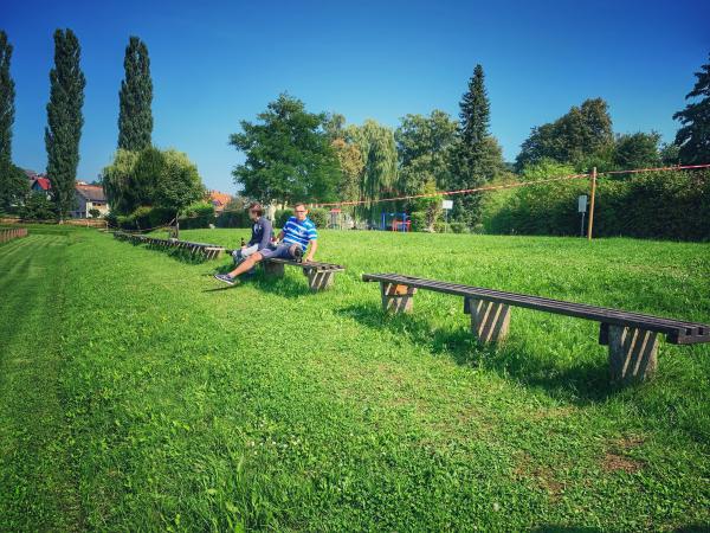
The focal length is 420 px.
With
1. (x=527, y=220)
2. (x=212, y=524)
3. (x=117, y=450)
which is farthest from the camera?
(x=527, y=220)

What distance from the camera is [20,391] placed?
405cm

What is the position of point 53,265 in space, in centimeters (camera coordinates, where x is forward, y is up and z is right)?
(1398, 2, -994)

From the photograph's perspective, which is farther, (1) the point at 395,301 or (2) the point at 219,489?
(1) the point at 395,301

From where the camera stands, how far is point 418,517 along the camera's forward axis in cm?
206

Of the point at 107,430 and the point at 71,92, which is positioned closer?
the point at 107,430

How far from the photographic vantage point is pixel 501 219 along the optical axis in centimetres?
2623

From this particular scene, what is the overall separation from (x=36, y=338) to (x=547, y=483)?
6467mm

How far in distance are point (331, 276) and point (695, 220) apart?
14.7 m

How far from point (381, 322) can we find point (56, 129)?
187ft

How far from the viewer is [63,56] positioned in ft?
156

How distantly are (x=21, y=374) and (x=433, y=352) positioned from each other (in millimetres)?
4291

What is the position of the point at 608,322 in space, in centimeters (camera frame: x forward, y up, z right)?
(299, -40, 179)

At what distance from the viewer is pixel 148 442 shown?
2.89 m

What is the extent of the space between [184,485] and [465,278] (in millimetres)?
5146

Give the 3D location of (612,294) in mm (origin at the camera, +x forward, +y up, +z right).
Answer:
(5230, -343, 3176)

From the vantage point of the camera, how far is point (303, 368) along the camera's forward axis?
3797 millimetres

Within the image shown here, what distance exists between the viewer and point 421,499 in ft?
7.09

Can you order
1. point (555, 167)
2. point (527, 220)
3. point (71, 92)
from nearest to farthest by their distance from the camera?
point (527, 220) < point (555, 167) < point (71, 92)

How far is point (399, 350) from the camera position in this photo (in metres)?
4.19

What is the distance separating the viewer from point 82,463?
9.04ft

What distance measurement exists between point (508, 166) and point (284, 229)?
68761 millimetres
